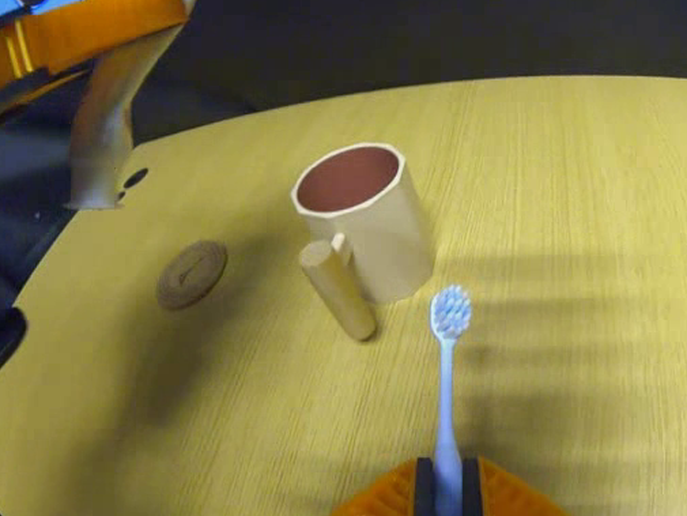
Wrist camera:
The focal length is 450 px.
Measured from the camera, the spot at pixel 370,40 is 48.6 cm away.
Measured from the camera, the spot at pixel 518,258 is 30.0 cm away.
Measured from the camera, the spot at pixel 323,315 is 33.9 cm away.
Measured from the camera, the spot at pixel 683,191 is 27.6 cm away.
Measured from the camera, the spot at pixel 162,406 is 34.0 cm away.
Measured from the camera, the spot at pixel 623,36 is 36.1 cm away.
